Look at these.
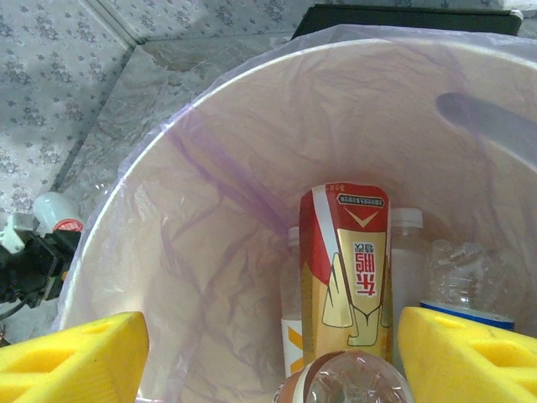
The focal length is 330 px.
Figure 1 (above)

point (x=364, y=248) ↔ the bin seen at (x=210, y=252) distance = 11.7 cm
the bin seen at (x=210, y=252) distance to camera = 25.8 cm
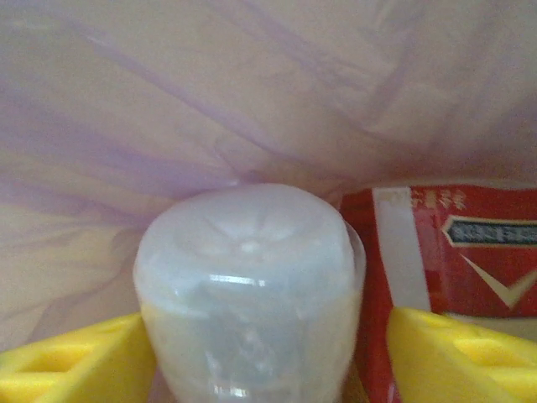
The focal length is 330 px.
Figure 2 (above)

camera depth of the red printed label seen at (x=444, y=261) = 8.9 cm
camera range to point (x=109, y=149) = 6.9 cm
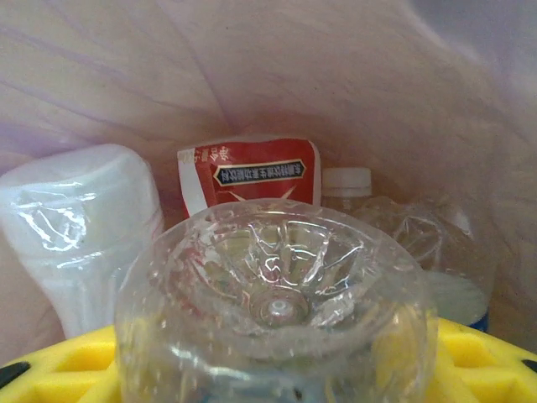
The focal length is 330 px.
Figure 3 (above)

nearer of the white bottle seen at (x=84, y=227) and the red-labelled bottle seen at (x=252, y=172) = the white bottle
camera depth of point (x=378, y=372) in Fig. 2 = 9.6 cm
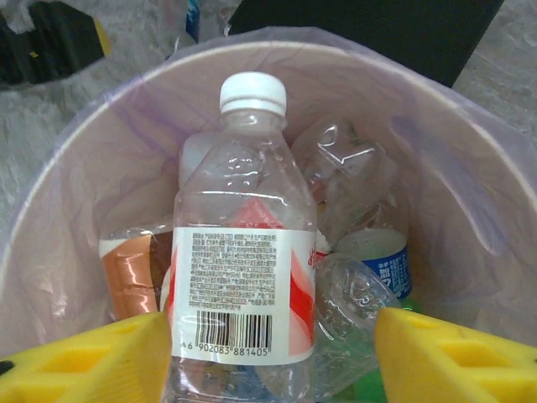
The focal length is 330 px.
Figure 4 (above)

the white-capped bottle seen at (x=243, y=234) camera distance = 12.4 cm
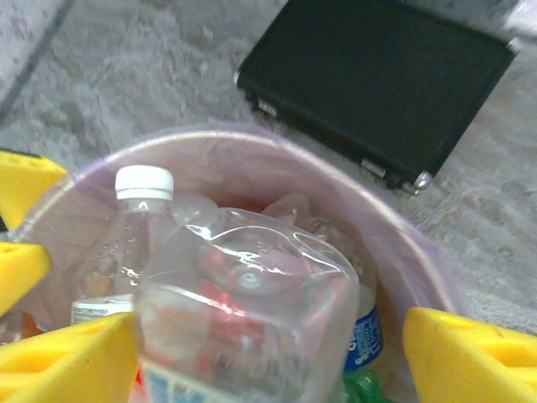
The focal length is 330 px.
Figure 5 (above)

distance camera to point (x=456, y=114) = 37.1 cm
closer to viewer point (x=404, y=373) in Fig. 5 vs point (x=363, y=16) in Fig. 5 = point (x=404, y=373) in Fig. 5
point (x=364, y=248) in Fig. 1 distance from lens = 22.9 cm
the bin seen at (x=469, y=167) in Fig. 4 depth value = 15.0 cm
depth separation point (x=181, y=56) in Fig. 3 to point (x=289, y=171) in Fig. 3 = 2.9 cm
